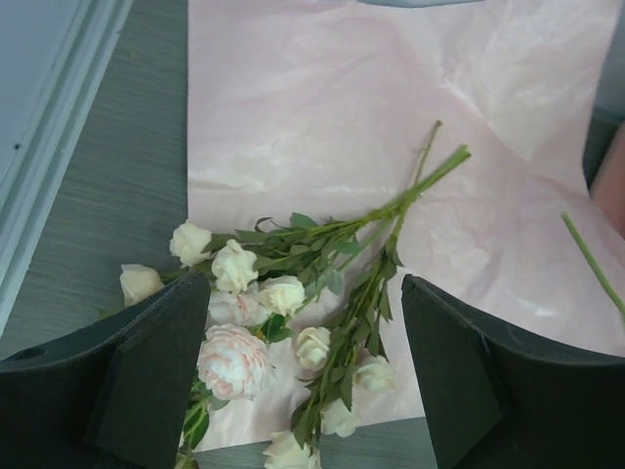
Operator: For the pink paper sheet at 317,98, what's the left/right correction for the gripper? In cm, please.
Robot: Right 1.2 cm.
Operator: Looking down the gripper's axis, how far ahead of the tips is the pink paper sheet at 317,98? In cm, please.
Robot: 35.9 cm.
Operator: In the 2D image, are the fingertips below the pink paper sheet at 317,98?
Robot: Yes.
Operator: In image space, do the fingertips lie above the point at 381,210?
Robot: No.
